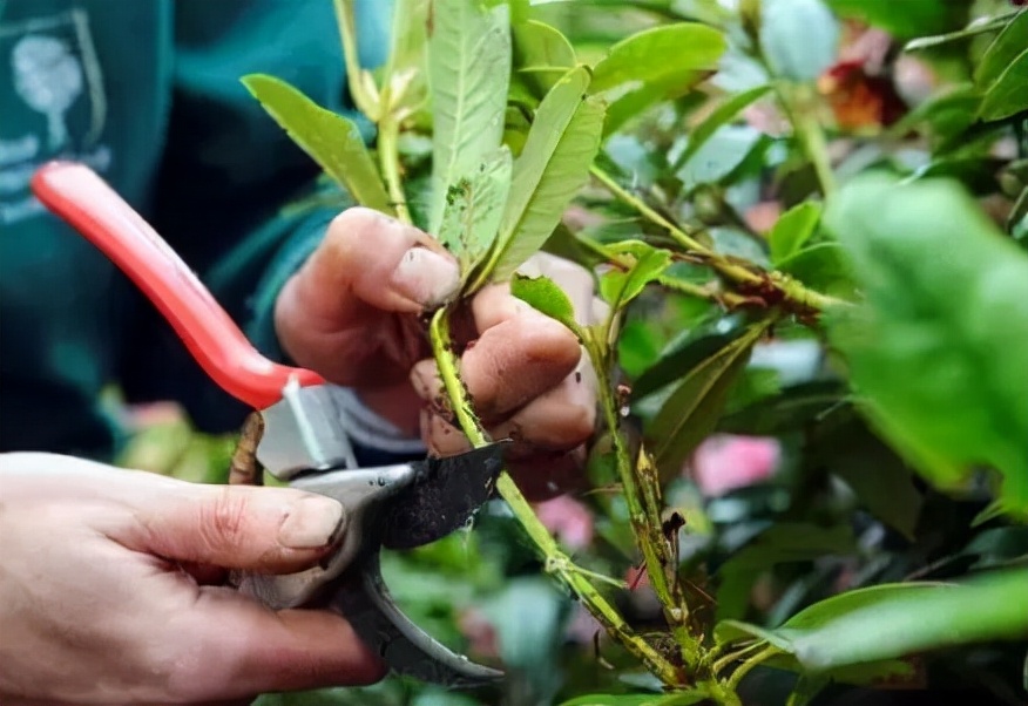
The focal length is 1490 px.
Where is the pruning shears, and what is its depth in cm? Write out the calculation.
Position in the image: (299, 440)
Edge pixels: (67, 162), (493, 679)
Span in the image = √((493 − 67)² + (679 − 162)²) = 670 px
Real span ≈ 20.7 cm
Depth = focal length × real span ÷ span in the image = 1490 × 20.7 ÷ 670 = 46.0 cm
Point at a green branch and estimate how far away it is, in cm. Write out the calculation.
Position in the image: (532, 520)
Edge pixels: (430, 326), (669, 685)
Span in the image = √((669 − 430)² + (685 − 326)²) = 431 px
Real span ≈ 12.0 cm
Depth = focal length × real span ÷ span in the image = 1490 × 12.0 ÷ 431 = 41.5 cm
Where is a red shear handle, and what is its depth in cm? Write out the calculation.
Position in the image: (166, 284)
Edge pixels: (46, 164), (278, 399)
Span in the image = √((278 − 46)² + (399 − 164)²) = 330 px
Real span ≈ 10.9 cm
Depth = focal length × real span ÷ span in the image = 1490 × 10.9 ÷ 330 = 49.2 cm
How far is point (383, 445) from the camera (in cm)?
49.4
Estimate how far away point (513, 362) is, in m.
0.429
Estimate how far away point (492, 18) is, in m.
0.428
